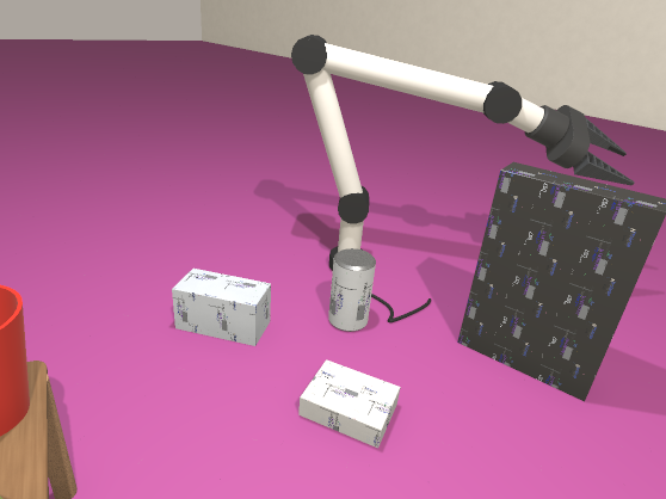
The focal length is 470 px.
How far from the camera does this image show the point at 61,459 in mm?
456

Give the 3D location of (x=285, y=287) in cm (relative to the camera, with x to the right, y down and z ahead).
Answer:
(-8.7, 6.9, 86.1)

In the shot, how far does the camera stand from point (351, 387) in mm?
607

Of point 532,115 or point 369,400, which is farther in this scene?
point 532,115

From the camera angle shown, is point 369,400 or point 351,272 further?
point 351,272

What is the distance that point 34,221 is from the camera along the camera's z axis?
1.010 m

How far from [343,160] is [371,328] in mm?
295

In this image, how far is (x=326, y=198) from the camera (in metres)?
1.260

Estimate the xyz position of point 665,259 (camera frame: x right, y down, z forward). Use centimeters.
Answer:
(77.9, 2.4, 109.1)

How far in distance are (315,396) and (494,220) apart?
34.0 cm

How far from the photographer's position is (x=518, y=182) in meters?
0.610

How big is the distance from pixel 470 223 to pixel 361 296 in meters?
0.572

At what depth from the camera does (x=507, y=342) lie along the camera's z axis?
0.701 metres

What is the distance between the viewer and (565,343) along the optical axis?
648mm

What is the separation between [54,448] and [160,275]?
0.444 metres

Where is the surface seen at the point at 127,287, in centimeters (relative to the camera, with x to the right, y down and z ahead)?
(-36.2, 6.6, 82.1)

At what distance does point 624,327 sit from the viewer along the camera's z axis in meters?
0.832

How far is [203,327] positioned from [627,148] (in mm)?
2115

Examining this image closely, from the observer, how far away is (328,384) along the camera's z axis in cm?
60.7

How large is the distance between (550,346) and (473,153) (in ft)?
4.144
